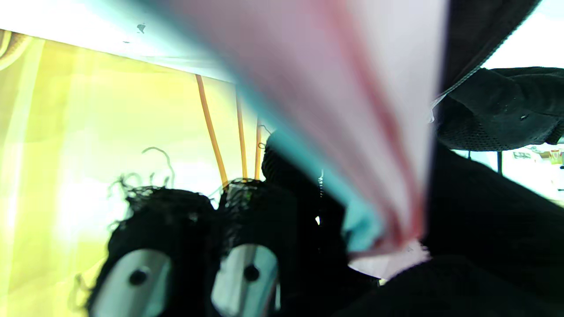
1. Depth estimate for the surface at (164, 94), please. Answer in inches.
17.4
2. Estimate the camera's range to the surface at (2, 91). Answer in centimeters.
31.1
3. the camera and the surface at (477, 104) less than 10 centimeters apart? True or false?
false
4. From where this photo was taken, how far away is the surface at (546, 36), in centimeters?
33.5
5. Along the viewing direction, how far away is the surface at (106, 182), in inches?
14.2
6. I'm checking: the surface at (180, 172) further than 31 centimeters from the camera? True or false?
true
